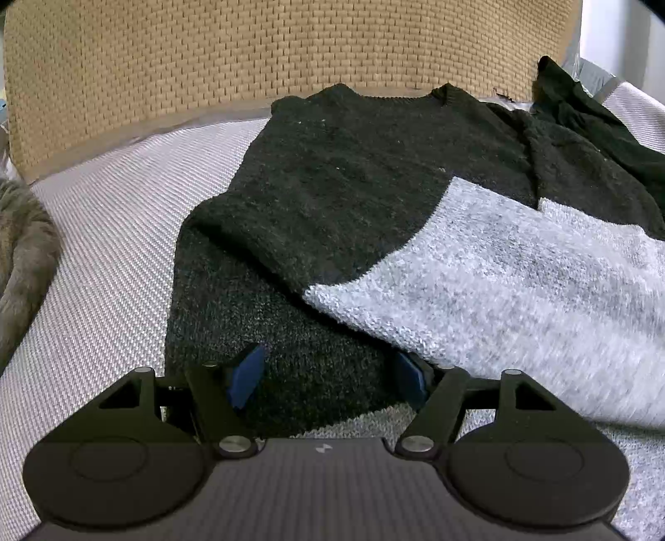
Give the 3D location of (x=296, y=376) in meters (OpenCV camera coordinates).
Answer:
(-0.015, 0.042, 0.130)

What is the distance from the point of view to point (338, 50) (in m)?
0.356

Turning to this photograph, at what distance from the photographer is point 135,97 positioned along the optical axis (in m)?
0.312

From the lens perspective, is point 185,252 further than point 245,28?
No

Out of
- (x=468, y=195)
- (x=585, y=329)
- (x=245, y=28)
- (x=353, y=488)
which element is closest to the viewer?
(x=353, y=488)

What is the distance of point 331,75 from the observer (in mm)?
377

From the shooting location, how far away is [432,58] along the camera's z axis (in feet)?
1.249

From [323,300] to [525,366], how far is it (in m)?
0.103

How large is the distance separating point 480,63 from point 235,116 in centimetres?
42.0

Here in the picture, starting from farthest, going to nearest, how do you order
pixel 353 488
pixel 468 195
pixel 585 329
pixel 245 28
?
pixel 245 28 → pixel 468 195 → pixel 585 329 → pixel 353 488

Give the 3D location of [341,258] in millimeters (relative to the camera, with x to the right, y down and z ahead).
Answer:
(6, -12, 165)

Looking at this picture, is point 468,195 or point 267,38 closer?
point 468,195

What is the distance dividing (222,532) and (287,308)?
11.5 centimetres

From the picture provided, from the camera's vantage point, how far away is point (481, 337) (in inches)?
5.16

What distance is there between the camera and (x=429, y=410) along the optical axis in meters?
0.078

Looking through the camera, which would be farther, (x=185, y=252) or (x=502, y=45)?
(x=502, y=45)

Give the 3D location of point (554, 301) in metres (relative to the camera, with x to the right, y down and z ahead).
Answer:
(0.129, 0.012, 0.142)

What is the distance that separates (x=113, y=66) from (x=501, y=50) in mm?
630

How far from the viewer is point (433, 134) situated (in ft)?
0.944

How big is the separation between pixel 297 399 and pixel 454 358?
7.1cm

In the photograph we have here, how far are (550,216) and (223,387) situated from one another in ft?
0.857

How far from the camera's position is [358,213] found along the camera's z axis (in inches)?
7.64

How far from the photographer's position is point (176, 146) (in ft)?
1.001
